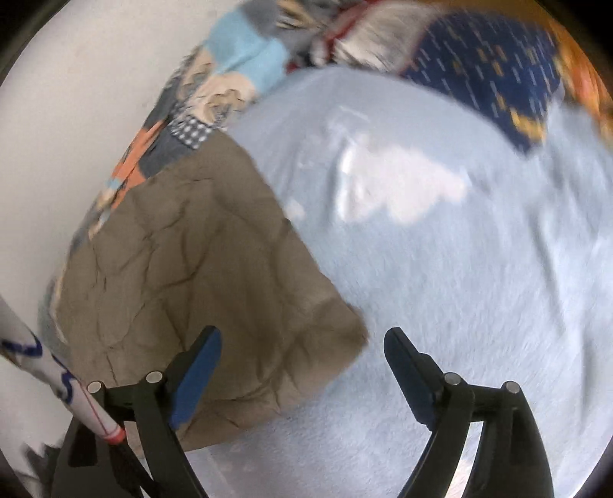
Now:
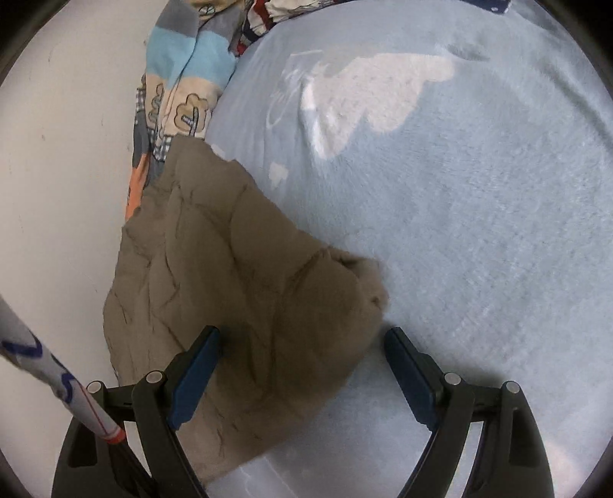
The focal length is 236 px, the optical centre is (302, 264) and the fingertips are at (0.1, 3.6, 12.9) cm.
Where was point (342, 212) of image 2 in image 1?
[343, 266]
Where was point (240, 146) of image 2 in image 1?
[260, 164]
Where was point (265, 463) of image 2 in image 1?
[204, 453]
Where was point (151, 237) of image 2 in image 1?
[159, 214]
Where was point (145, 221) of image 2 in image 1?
[158, 196]
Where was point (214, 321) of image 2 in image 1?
[220, 323]
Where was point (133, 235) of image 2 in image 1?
[139, 203]
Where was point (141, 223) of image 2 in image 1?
[152, 195]
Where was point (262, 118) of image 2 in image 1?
[292, 151]
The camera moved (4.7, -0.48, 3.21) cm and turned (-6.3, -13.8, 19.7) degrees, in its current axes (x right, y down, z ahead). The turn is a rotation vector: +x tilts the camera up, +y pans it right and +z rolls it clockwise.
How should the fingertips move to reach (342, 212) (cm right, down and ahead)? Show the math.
In image 1: (343, 266)
Lens distortion: small
Without the rotation = (343, 266) rotated by (6.3, 13.8, -19.7) degrees = (398, 214)
Parallax in x = 398 - 342 = 56 px
Pixels from centre = 398 - 302 = 96 px
Depth = (focal length * move right - pixels from centre * move ahead) / parallax = (236 * 4.7 - 96 * 3.21) / 56 = (1109.2 - 308.16) / 56 = 801.04 / 56 = 14.3 cm
Right of the camera = (x - centre x) * depth / focal length = (342 - 302) * 14.3 / 236 = 2.4 cm
Down from the camera = (y - centre y) * depth / focal length = (212 - 264) * 14.3 / 236 = -3.2 cm
Offset = (right, down, depth) - fingertips = (2.4, -3.2, 14.3) - (0.1, 3.6, 12.9) = (2.3, -6.8, 1.4) cm
Between the fingers? no
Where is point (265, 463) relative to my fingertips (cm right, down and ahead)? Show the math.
In image 1: (204, 453)
Lens distortion: large, but it has little effect on this depth
Without the rotation = (204, 453) rotated by (6.3, 13.8, -19.7) degrees = (326, 419)
Parallax in x = 326 - 265 = 61 px
Pixels from centre = 326 - 302 = 24 px
Depth = (focal length * move right - pixels from centre * move ahead) / parallax = (236 * 4.7 - 24 * 3.21) / 61 = (1109.2 - 77.04) / 61 = 1032.16 / 61 = 16.9 cm
Right of the camera: about -3.7 cm
Down from the camera: about 19.8 cm
Offset = (right, down, depth) - fingertips = (-3.7, 19.8, 16.9) - (0.1, 3.6, 12.9) = (-3.8, 16.2, 4.0) cm
Between the fingers? no
